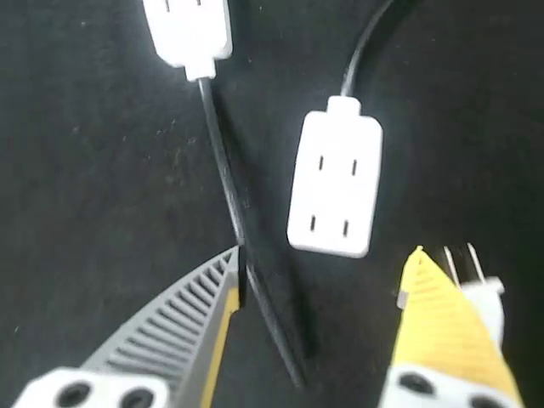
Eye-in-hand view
**Question:** Give the true size of the outlet socket along its longest axis.
**Answer:** 2.2 inches

**Question:** I'd like to know the width of the outlet socket.
**Answer:** 1.1 inches

